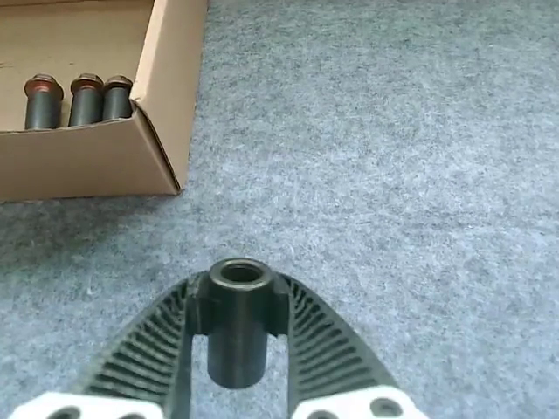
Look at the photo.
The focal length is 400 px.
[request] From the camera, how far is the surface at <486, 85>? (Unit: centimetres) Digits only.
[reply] 24
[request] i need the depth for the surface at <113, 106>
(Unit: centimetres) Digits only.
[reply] 22
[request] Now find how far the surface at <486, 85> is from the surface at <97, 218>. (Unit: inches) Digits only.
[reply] 9
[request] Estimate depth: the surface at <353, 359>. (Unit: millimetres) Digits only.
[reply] 88
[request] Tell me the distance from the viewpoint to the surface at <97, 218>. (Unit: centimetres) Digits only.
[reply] 21
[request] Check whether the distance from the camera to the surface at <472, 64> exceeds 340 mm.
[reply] no
